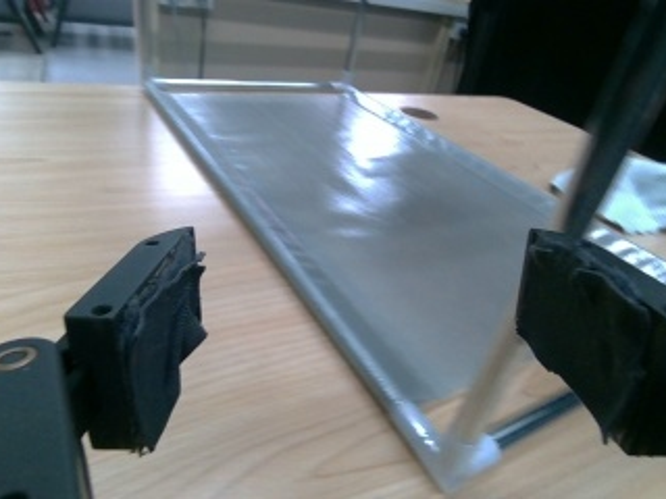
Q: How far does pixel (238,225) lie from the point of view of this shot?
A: 28.4 cm
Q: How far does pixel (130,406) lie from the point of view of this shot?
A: 6.9 cm
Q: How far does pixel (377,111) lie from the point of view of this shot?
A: 55.3 cm
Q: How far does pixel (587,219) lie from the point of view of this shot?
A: 10.1 cm
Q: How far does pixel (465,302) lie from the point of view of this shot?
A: 25.9 cm
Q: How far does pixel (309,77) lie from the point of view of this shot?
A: 171.4 cm
